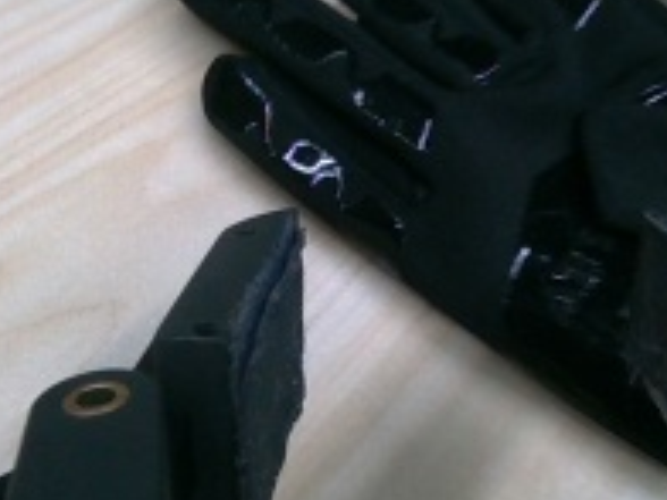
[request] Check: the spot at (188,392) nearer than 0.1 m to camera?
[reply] Yep
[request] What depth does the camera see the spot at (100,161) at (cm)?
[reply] Around 15.3 cm.
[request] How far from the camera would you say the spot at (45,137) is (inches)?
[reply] About 6.1 in from the camera.
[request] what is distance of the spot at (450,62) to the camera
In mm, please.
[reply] Roughly 155 mm from the viewpoint.
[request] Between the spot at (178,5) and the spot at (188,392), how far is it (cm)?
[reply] About 12.6 cm, straight-line.
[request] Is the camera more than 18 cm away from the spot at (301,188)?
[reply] Nope
